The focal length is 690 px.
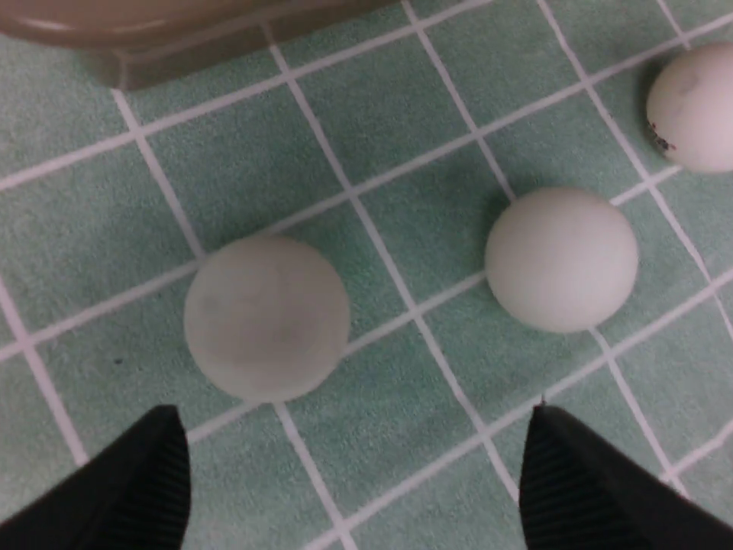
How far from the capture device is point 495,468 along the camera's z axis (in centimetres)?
20.6

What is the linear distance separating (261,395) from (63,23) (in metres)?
0.099

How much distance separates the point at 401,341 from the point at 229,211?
0.064 m

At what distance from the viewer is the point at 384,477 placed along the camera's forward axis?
0.195 metres

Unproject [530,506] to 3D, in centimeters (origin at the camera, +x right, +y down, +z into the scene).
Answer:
(2.7, 3.9, 11.6)

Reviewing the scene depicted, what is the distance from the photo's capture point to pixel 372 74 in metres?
0.228

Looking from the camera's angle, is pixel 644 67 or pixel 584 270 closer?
pixel 584 270

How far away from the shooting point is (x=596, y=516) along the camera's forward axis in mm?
92

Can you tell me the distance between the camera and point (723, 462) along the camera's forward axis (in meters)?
0.231

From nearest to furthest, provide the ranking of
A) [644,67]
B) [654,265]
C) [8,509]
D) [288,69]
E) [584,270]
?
[8,509] → [584,270] → [288,69] → [654,265] → [644,67]

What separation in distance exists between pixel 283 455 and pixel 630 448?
0.366 ft

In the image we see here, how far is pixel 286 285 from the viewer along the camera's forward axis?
175 millimetres

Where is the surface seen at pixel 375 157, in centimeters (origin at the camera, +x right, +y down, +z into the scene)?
(0.3, -3.7, 22.0)

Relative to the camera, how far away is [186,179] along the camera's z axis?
19.9cm

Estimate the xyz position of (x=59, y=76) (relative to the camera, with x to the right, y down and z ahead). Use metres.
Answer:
(-0.087, -0.057, 0.195)

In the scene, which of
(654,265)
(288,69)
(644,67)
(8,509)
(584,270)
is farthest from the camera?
(644,67)

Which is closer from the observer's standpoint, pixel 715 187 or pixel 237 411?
pixel 237 411

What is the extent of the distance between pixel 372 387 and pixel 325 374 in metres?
0.027

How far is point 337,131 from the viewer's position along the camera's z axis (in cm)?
21.8

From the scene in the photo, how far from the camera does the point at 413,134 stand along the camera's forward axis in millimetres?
227

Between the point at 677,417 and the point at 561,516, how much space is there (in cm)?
14.7

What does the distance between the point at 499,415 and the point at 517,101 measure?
4.29 inches

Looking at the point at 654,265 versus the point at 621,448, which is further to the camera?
the point at 654,265
